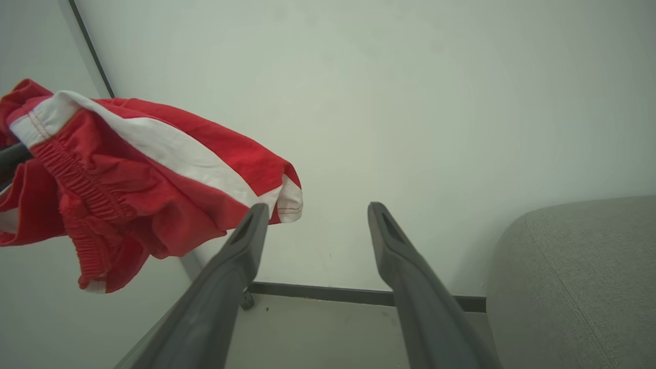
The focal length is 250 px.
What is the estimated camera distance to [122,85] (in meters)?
0.655

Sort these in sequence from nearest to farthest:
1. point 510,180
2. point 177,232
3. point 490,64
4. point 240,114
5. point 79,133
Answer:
point 79,133 < point 177,232 < point 490,64 < point 510,180 < point 240,114

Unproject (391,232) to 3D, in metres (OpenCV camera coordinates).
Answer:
(0.024, 0.011, 0.095)

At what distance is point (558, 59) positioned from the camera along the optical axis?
1.175 feet

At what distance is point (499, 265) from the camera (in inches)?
16.80

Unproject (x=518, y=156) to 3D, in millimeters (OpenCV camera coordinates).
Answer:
(335, -84, 436)

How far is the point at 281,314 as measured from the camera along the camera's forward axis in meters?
0.772

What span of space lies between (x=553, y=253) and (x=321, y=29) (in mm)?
503

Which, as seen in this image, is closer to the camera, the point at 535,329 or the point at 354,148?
the point at 535,329

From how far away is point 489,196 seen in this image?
48.5 centimetres

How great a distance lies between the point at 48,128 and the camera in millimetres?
136

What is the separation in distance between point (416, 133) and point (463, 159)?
0.325 feet

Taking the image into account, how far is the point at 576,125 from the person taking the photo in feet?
1.268

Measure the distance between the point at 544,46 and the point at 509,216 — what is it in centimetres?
29.3

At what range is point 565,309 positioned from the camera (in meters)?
0.260

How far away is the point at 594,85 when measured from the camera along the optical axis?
0.356m

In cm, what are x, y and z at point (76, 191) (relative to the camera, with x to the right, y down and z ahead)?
(-15.9, -0.7, 15.3)

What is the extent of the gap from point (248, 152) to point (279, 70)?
15.25 inches

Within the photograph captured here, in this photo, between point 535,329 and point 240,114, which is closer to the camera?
point 535,329

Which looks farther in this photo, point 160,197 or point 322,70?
point 322,70

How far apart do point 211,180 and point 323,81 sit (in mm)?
391

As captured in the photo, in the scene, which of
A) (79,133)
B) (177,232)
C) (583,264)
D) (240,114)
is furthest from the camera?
(240,114)

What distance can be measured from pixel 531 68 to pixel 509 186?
199mm
